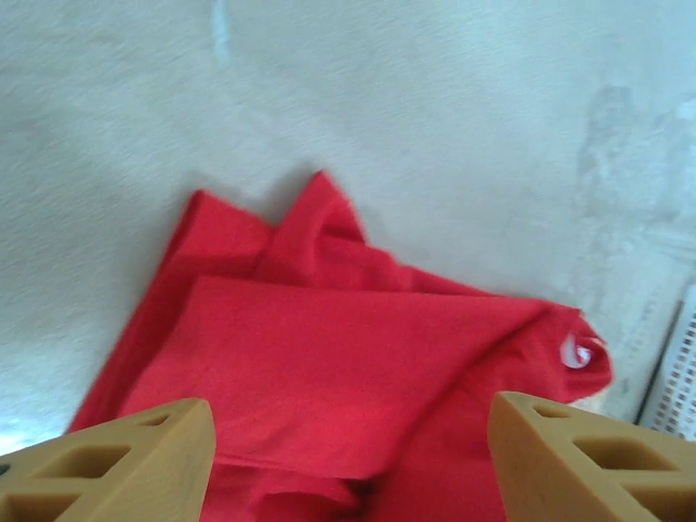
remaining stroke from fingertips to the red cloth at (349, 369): 2.0 inches
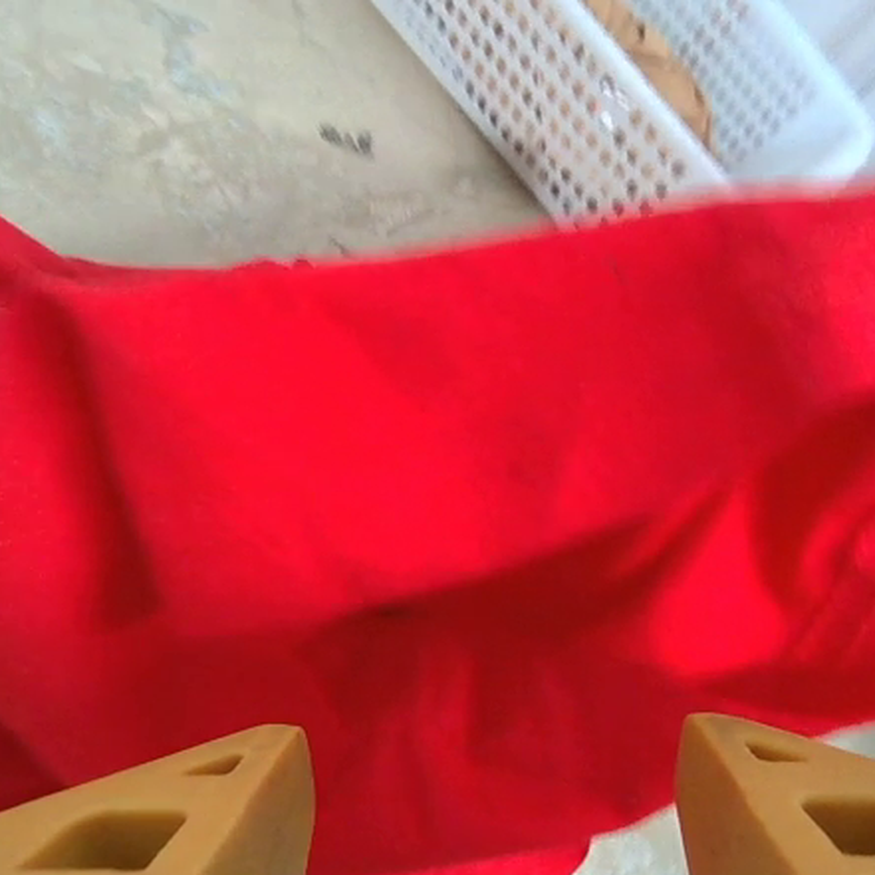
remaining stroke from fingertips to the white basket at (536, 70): 14.5 inches
